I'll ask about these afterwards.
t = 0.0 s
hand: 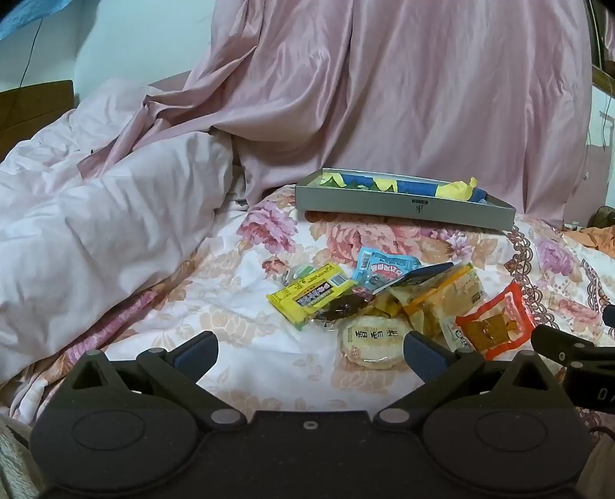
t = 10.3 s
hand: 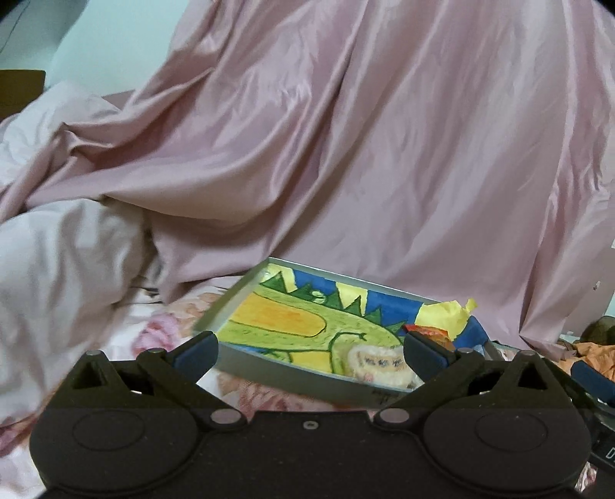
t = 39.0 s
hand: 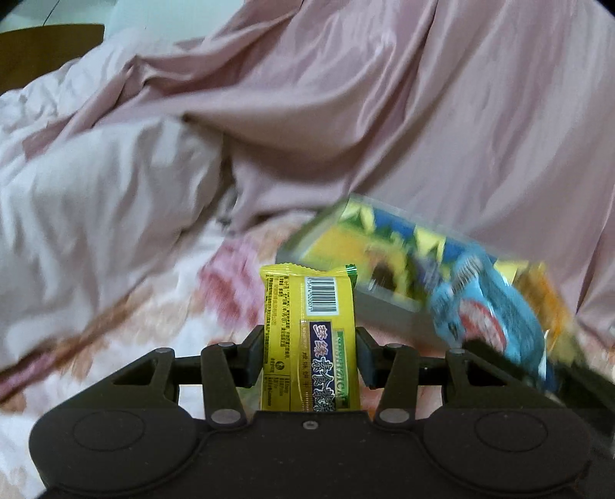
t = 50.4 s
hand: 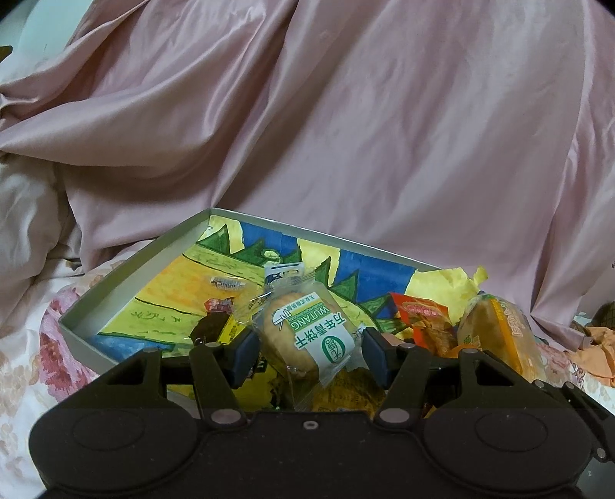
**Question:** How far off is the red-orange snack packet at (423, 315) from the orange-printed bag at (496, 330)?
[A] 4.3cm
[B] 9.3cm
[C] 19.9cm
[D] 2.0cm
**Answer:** B

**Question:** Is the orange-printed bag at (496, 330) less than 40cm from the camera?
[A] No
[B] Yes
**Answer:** B

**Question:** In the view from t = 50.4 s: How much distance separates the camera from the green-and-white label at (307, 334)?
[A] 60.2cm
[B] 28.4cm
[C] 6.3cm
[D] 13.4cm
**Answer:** D

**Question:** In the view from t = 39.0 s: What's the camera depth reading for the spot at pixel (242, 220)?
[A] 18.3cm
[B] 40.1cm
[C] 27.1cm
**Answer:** B

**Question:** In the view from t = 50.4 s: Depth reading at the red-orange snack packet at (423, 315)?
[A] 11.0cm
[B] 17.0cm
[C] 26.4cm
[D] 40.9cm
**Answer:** C

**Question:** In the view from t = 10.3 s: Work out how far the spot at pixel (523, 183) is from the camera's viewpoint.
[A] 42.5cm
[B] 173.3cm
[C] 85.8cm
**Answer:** A

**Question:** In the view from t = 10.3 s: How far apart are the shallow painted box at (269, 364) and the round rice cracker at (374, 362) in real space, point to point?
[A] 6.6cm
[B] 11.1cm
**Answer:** B

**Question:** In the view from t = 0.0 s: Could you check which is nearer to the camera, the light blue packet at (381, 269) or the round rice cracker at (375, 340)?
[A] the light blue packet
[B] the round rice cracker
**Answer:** B

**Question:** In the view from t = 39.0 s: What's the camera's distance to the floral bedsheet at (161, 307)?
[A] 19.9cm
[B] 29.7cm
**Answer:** B

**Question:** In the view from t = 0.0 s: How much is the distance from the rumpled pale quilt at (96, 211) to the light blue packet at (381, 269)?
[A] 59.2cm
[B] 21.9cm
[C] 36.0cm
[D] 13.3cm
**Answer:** C

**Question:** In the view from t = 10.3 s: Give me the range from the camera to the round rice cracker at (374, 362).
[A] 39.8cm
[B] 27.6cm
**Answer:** B

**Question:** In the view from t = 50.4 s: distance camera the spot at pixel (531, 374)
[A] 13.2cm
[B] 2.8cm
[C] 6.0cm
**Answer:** A

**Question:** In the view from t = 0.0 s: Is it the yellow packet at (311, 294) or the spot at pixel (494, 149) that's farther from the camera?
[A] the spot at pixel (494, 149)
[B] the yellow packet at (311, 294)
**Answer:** A

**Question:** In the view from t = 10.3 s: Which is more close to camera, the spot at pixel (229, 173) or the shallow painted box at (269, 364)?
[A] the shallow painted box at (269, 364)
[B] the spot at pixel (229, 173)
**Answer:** A

